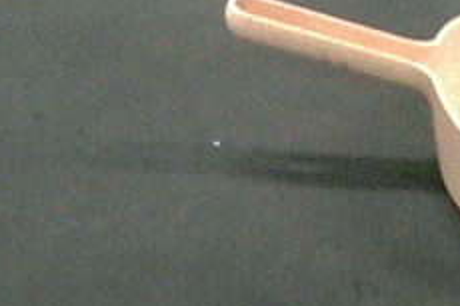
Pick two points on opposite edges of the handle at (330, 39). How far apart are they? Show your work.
Physical size ≈ 12.1 cm
Edge pixels: (227, 10), (425, 66)
Size in the image = √((425 − 227)² + (66 − 10)²) = 206 px
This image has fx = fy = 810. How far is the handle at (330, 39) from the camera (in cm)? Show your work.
Distance = focal length × physical size / size in the image = 810 × 12.1 / 206 = 47.6 cm
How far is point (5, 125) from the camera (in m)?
0.575
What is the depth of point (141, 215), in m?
0.470
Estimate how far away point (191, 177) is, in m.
0.505
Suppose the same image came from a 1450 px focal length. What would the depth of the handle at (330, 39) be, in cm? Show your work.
Distance = focal length × physical size / size in the image = 1450 × 12.1 / 206 = 85.2 cm
